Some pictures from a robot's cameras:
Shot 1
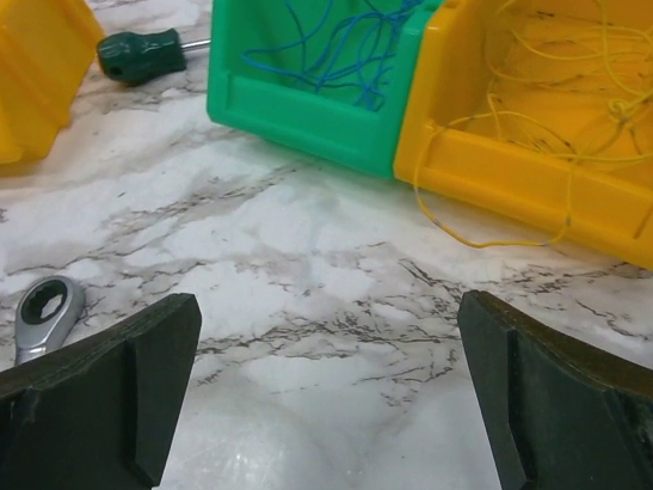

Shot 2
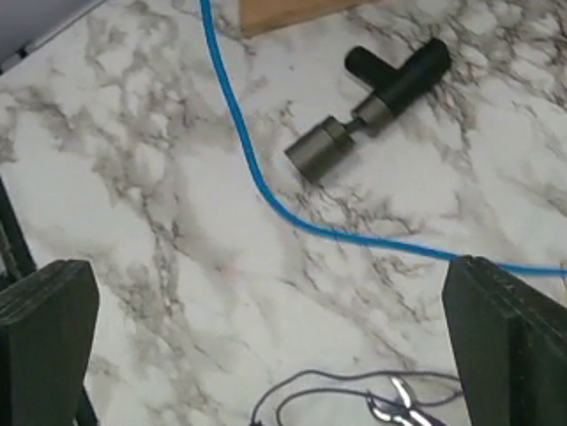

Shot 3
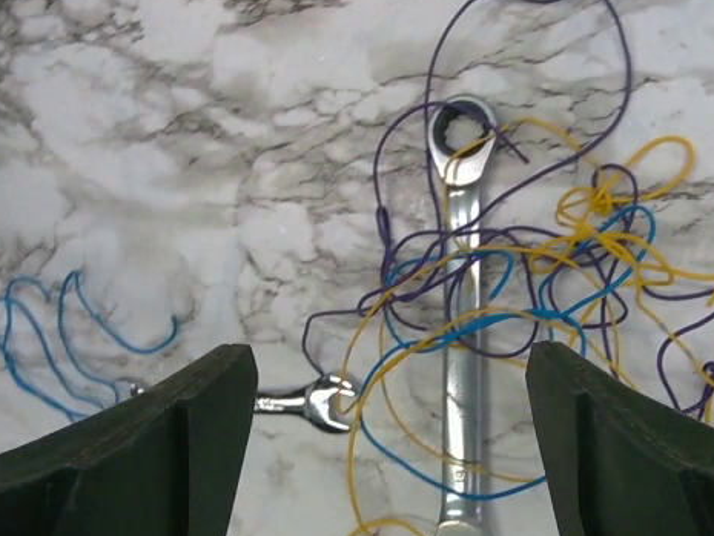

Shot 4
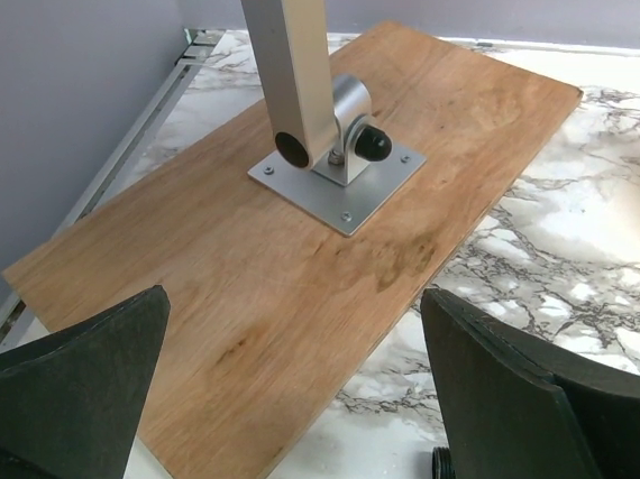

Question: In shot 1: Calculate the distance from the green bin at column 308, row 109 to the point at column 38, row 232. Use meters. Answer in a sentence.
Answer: The distance of the green bin at column 308, row 109 from the point at column 38, row 232 is about 0.188 m.

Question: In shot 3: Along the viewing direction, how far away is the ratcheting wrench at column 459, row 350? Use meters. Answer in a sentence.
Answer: The ratcheting wrench at column 459, row 350 lies at roughly 0.266 m from the camera.

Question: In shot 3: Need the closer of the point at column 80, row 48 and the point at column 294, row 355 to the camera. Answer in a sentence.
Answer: Measured from the camera, the closer of the point at column 80, row 48 and the point at column 294, row 355 is the point at column 294, row 355.

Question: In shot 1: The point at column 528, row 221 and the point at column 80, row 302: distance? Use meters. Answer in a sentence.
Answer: The segment joining the point at column 528, row 221 and the point at column 80, row 302 has a length of 0.226 m.

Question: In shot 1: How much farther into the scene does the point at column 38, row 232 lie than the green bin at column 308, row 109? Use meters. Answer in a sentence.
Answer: The point at column 38, row 232 is more remote from the camera than the green bin at column 308, row 109 by 0.059 m.

